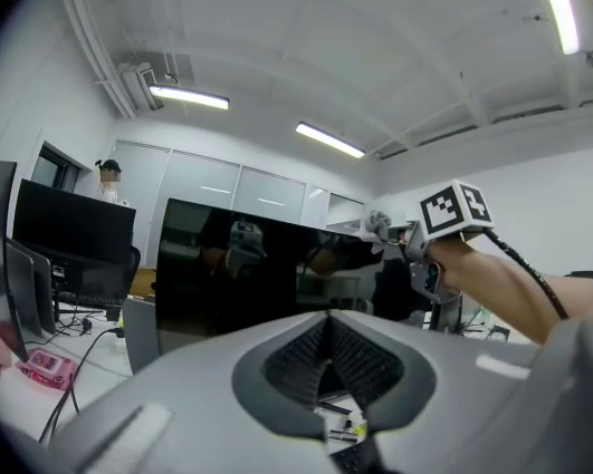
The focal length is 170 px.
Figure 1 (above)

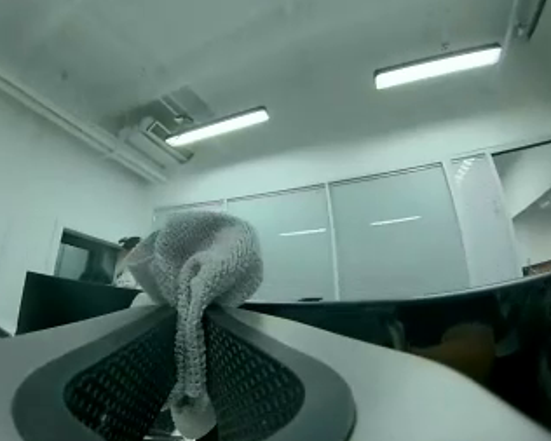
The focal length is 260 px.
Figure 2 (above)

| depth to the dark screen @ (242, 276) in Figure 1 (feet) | 0.8 |
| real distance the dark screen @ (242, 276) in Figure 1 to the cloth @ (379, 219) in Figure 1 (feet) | 0.9 |
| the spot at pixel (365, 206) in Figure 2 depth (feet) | 8.6 |
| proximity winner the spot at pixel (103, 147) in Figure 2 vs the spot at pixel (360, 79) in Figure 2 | spot at pixel (103, 147) in Figure 2 |
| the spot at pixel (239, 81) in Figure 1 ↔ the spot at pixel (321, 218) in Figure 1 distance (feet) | 9.2 |
